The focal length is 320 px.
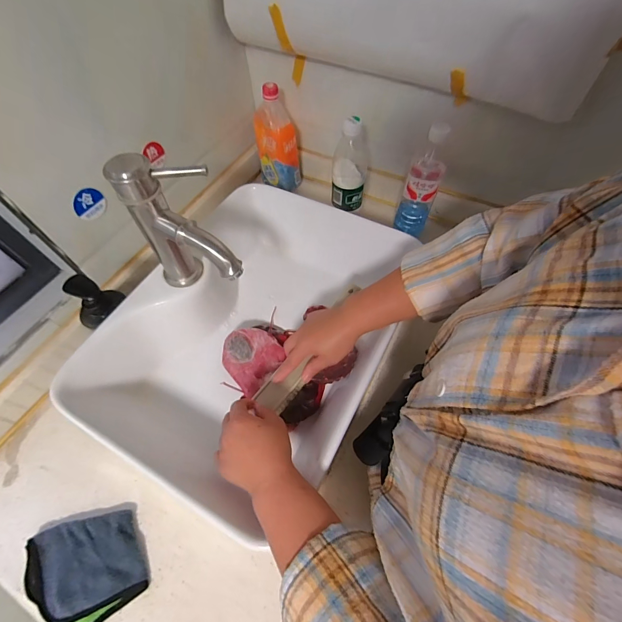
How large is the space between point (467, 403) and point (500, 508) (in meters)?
0.063

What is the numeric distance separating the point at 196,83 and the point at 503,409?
29.22 inches

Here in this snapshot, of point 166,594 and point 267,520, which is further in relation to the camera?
point 166,594

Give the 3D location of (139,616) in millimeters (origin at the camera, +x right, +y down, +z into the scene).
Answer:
(-208, 371, 393)

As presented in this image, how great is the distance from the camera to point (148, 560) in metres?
0.422

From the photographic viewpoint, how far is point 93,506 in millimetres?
455

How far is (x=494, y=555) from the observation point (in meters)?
0.150

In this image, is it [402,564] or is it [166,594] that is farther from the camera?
[166,594]

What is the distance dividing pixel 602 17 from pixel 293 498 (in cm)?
63.7

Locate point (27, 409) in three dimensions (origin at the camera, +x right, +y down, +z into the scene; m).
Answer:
(-0.454, 0.158, 0.518)

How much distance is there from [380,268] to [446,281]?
0.212 metres

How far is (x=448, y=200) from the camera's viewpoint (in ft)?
2.210

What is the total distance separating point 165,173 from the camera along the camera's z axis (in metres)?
0.352

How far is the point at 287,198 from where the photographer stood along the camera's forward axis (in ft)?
1.961

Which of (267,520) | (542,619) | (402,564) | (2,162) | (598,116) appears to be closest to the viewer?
(542,619)

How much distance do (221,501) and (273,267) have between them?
0.393 metres

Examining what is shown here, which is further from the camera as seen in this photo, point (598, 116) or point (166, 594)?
point (598, 116)

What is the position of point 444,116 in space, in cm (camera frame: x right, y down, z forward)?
(23.2, -33.9, 56.2)

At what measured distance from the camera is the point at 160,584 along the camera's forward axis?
0.409m

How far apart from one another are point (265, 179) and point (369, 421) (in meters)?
0.585

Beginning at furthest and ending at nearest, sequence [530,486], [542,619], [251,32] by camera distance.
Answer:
1. [251,32]
2. [530,486]
3. [542,619]

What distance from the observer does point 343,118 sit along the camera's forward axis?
669mm

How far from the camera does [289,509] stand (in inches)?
11.78
